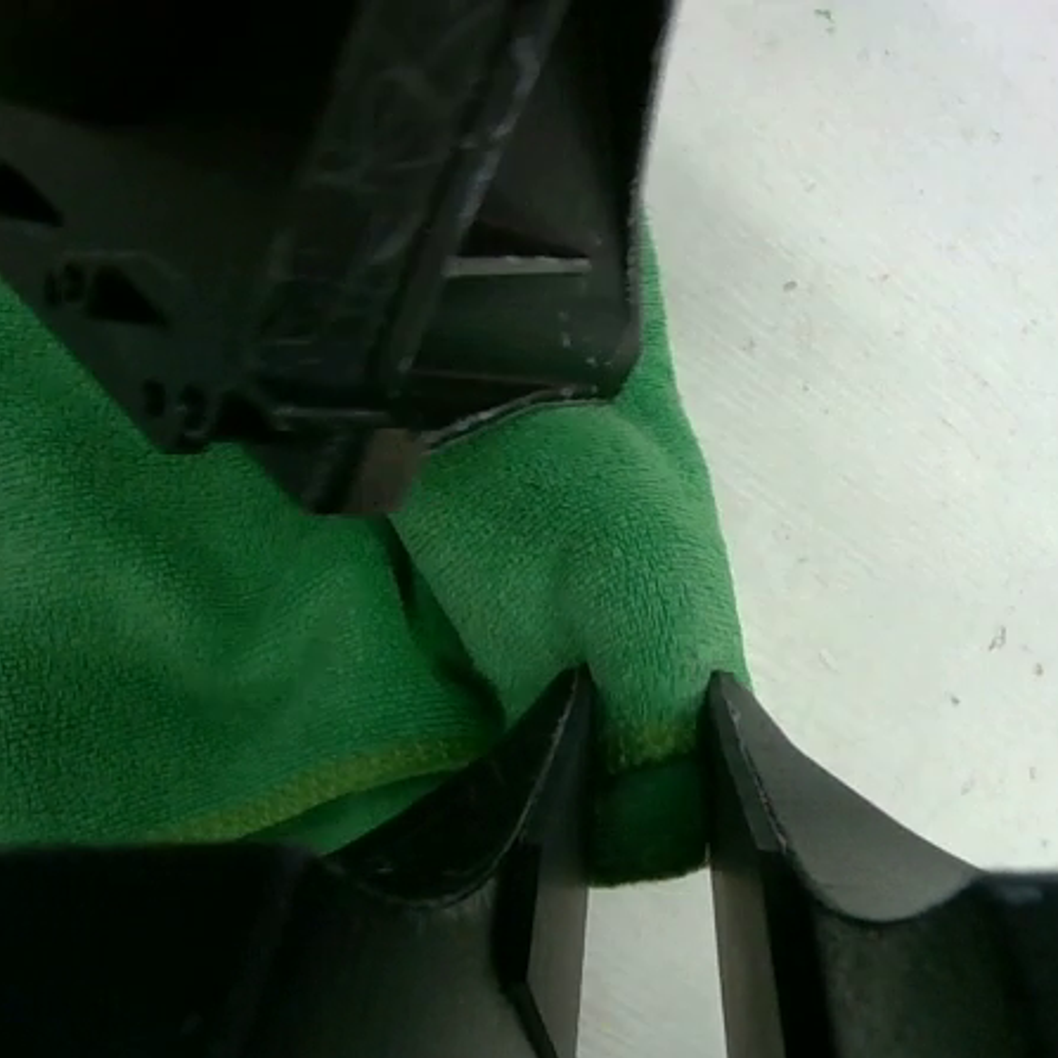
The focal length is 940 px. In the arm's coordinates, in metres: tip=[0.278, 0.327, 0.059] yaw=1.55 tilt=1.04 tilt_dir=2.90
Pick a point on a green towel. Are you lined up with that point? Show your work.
Green towel: at (136, 652)
Going straight down, the gripper lands at: (649, 694)
Error right in the image ~ -0.078 m
Error up in the image ~ 0.006 m
Image right, in the arm's axes = (cos(yaw), sin(yaw)) = (cos(1.55), sin(1.55)) = (0.021, 1.000)
Image up, in the arm's axes = (-sin(yaw), cos(yaw)) = (-1.000, 0.021)
Move = error right * image right + error up * image up = -0.078 * (0.021, 1.000) + 0.006 * (-1.000, 0.021) = (-0.008, -0.078) m
Goal = tip + move = (0.278, 0.327) + (-0.008, -0.078) = (0.270, 0.249) m
Distance to move = sqrt((-0.008)**2 + (-0.078)**2) = 0.078 m
Lined up (within 0.02 m)? 0.078 >= 0.02, so no
